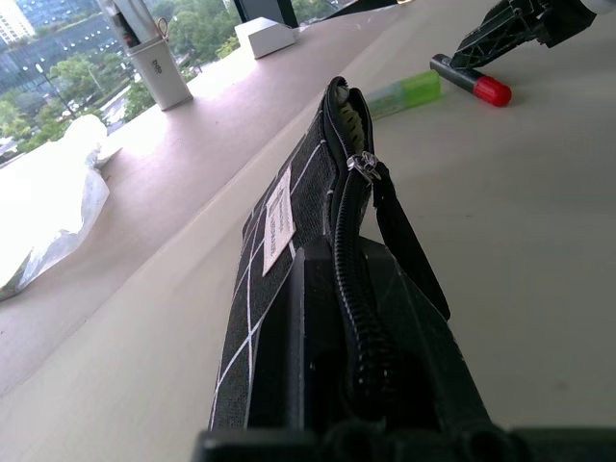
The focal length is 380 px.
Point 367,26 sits 590 millimeters from the camera.
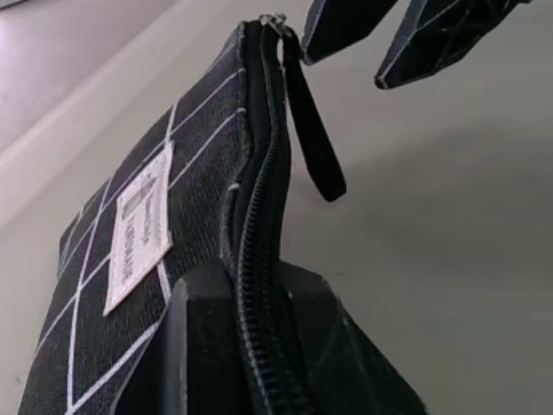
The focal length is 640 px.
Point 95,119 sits 359 millimeters from the camera.
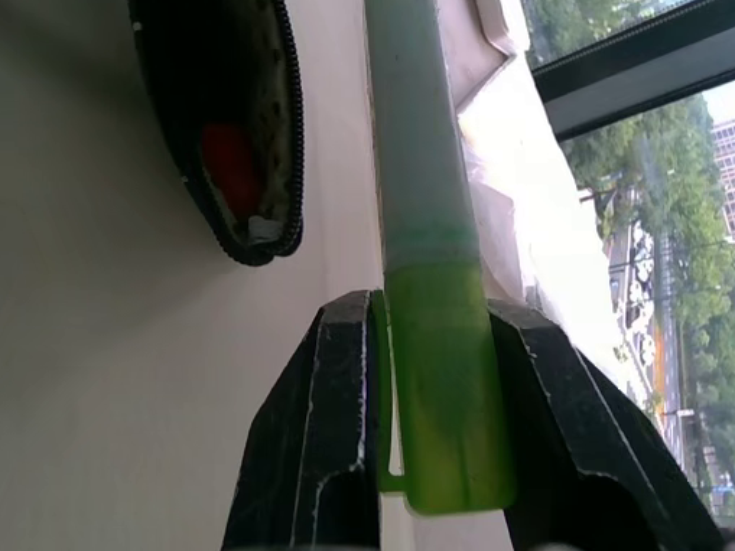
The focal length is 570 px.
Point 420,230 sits 94 millimeters from the camera.
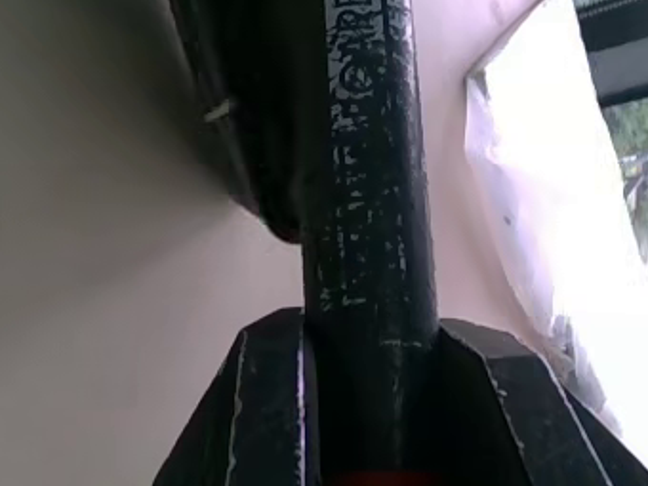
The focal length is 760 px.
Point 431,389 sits 87 millimeters from the camera.
